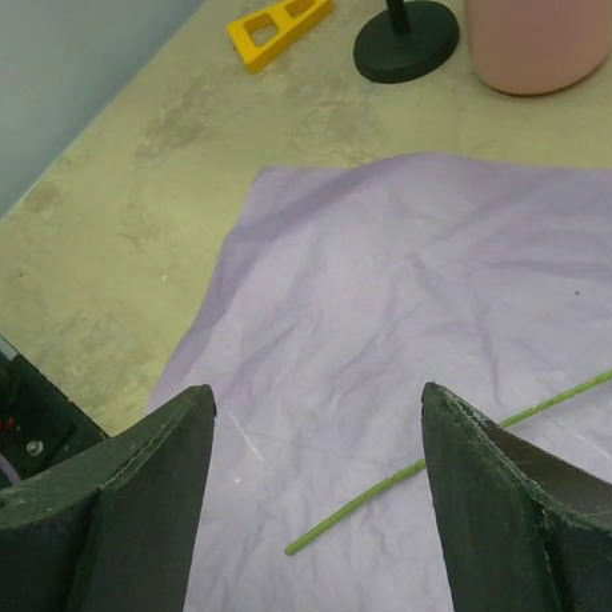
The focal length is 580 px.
Q: Moving the salmon-pink vase the least distance sideways to touch a side border, which border, left or right, would it touch? Answer in JSON.
A: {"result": "right"}
Q: Someone who gets it right says the salmon-pink vase is on which side of the gripper in the camera view, left or right? Answer in JSON.
A: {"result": "right"}
